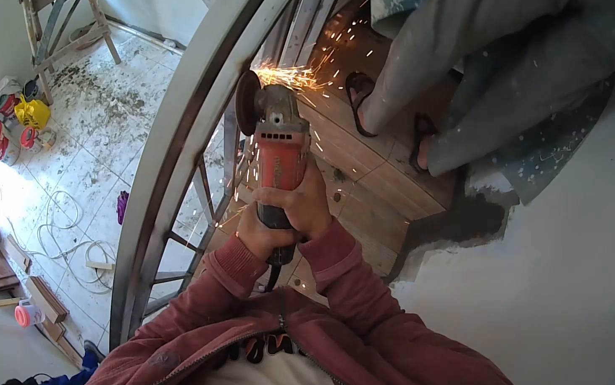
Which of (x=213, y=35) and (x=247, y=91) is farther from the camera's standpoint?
(x=247, y=91)

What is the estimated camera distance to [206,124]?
0.326 m

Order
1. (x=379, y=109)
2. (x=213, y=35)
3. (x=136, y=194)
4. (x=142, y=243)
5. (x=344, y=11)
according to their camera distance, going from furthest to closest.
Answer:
(x=344, y=11)
(x=379, y=109)
(x=142, y=243)
(x=136, y=194)
(x=213, y=35)

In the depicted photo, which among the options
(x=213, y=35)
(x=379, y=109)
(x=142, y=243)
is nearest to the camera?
(x=213, y=35)

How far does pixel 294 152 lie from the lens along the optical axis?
315 mm

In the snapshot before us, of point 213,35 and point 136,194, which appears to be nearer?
point 213,35

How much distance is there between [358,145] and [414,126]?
0.268 m

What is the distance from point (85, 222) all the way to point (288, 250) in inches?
74.55

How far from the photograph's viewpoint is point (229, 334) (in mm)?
221

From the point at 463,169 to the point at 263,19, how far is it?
915mm

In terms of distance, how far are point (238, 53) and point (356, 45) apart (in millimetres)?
856

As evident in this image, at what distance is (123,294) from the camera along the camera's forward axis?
0.313 m

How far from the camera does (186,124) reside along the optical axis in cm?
24.0

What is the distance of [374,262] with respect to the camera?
38.78 inches

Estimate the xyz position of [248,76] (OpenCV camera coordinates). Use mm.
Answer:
(-76, -153, 311)

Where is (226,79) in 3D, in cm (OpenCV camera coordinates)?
(-10.5, -14.9, 30.5)

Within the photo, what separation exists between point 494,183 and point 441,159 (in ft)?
0.707

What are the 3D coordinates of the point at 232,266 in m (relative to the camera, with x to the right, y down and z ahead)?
(-0.095, 0.096, 0.315)

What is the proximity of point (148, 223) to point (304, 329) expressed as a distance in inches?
8.93

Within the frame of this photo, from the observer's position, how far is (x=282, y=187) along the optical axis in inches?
12.64

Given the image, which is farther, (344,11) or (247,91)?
(344,11)

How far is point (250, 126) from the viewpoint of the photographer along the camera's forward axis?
1.037 ft

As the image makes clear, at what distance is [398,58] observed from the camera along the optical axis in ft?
1.594
